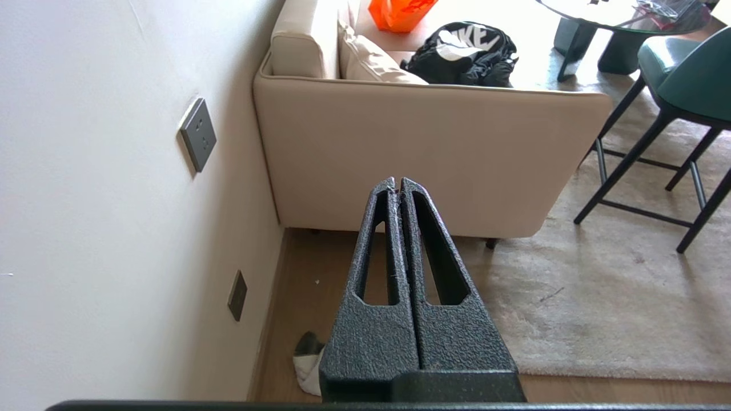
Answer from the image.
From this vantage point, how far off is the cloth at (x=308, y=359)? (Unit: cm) About 106.4cm.
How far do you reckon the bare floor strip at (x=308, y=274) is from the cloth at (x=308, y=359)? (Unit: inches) approx 12.0in
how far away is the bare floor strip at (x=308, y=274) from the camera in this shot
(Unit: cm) Estimated at 128.4cm.
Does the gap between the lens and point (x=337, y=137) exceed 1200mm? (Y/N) N
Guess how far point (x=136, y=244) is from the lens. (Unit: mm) Roughly 434mm.
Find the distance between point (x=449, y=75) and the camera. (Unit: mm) Roughly 1221mm.
